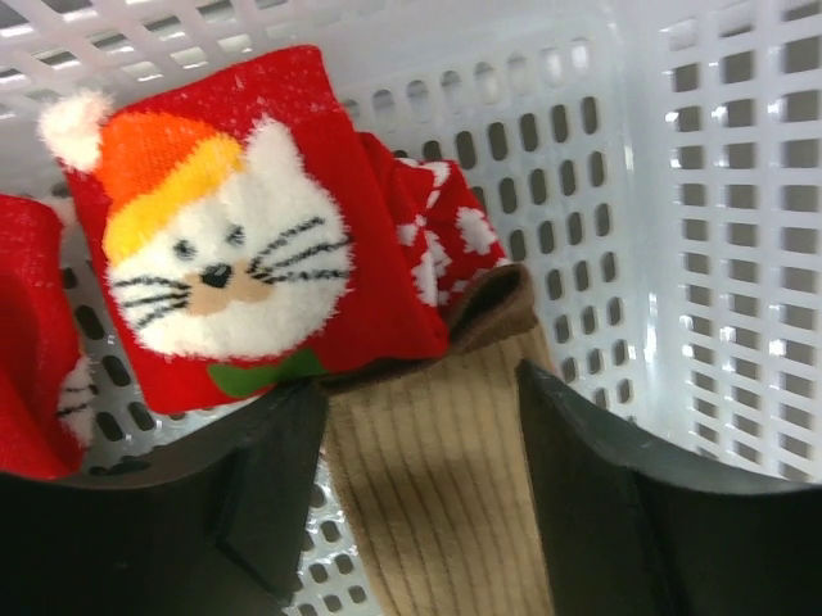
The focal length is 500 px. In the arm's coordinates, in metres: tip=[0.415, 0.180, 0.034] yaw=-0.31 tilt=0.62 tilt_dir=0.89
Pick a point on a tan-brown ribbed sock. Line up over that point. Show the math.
Tan-brown ribbed sock: pixel (427, 456)
Going straight down, the gripper lands at: (420, 373)
Gap right in the picture ≈ 0.000 m
Gap up in the picture ≈ -0.022 m
Picture right, in the arm's axes = (cos(yaw), sin(yaw)) = (cos(-0.31), sin(-0.31)) = (0.952, -0.305)
Picture up, in the arm's axes = (-sin(yaw), cos(yaw)) = (0.305, 0.952)
Move = gap right · picture right + gap up · picture up = 0.000 · (0.952, -0.305) + (-0.022) · (0.305, 0.952) = (-0.007, -0.021) m
Goal = tip + move = (0.415, 0.180) + (-0.007, -0.021) = (0.408, 0.159) m
Length of the move = √((-0.007)² + (-0.021)²) = 0.022 m
Already lined up (within 0.02 m)? 0.022 ≥ 0.02, so no
